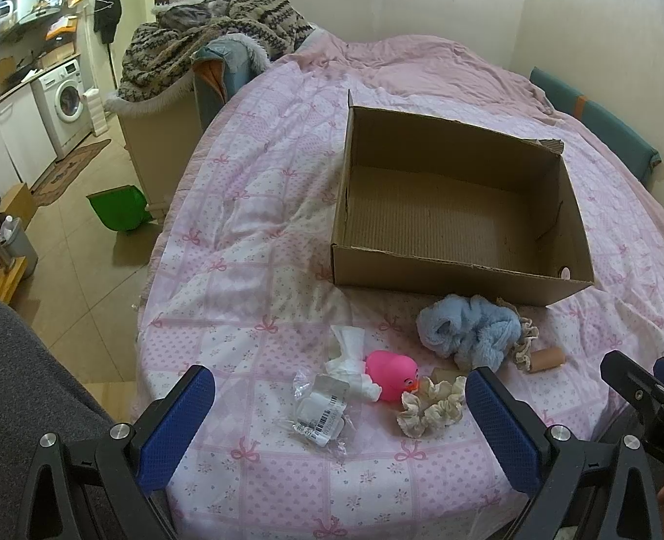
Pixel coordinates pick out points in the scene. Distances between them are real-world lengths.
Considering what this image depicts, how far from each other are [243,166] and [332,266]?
9.63 inches

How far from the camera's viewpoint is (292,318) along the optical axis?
0.964 feet

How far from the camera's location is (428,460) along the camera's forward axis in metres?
0.193

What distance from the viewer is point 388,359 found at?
239mm

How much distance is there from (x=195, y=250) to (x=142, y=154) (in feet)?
2.295

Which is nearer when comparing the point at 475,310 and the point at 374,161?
the point at 475,310

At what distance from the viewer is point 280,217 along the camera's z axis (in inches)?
15.40

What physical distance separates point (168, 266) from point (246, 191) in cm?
15.1

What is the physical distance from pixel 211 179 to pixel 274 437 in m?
0.342

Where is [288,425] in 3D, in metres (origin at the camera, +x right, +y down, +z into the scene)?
(-0.036, 0.126, 0.220)

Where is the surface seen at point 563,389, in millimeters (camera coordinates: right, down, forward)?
(239, 121, 223)

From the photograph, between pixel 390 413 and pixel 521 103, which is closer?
pixel 390 413

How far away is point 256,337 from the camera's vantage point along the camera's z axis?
10.99 inches

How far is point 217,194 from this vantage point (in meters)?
0.386

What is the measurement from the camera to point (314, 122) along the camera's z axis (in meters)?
0.568

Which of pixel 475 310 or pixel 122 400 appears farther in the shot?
pixel 122 400

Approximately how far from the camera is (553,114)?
0.923 m

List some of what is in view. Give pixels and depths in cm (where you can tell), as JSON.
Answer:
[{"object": "teal cushion", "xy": [596, 128]}, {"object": "fluffy blue cloth", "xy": [470, 330], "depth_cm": 24.9}, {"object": "washing machine", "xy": [68, 99]}, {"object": "green bin", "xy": [119, 209], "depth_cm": 92.6}, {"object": "empty open cardboard box", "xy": [455, 206], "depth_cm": 37.5}, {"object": "pink rubber duck", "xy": [392, 382], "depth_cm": 22.7}]
